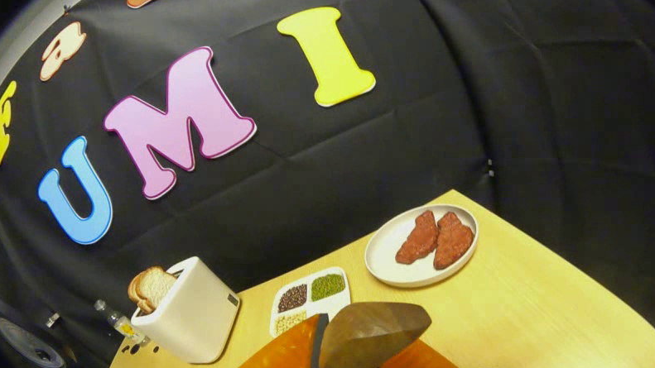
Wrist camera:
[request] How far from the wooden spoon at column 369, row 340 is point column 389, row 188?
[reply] 25.5 inches.
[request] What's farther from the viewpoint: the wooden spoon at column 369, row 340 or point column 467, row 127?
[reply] Point column 467, row 127.
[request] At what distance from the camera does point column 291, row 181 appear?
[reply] 25.2 inches.
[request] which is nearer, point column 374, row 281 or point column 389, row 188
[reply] Point column 374, row 281.
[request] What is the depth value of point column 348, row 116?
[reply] 25.0 inches.
